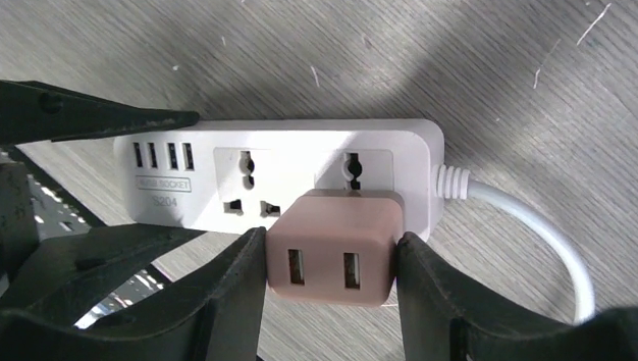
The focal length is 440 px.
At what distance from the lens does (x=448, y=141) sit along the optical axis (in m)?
0.195

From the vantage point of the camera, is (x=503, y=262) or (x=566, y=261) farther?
(x=503, y=262)

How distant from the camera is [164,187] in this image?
0.216 metres

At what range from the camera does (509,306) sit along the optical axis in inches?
3.18

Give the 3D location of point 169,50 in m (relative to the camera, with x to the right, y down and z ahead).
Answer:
(-0.075, -0.066, 0.227)

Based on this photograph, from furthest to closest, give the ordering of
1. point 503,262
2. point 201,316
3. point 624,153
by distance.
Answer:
point 503,262
point 624,153
point 201,316

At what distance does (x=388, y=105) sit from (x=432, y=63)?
0.087 feet

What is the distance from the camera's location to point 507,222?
20.1 cm

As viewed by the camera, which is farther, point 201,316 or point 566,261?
point 566,261

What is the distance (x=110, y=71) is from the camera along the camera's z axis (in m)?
0.245

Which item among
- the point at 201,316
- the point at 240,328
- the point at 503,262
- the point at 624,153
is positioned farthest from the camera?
the point at 503,262

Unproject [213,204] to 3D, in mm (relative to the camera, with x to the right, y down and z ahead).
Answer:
(-49, 11, 207)

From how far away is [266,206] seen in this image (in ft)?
0.656

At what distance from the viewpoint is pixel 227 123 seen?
0.212 m

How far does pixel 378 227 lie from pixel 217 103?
130 millimetres

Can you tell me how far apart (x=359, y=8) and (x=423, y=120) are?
5.5cm

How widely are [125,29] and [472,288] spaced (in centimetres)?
21.7

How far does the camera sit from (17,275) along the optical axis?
0.180 m

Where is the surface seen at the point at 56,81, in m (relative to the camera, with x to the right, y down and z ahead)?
(-0.152, -0.057, 0.261)

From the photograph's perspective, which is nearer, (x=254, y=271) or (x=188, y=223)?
(x=254, y=271)

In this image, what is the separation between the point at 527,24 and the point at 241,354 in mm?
155

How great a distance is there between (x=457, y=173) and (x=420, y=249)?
0.063m

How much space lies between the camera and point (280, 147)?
18.5 cm
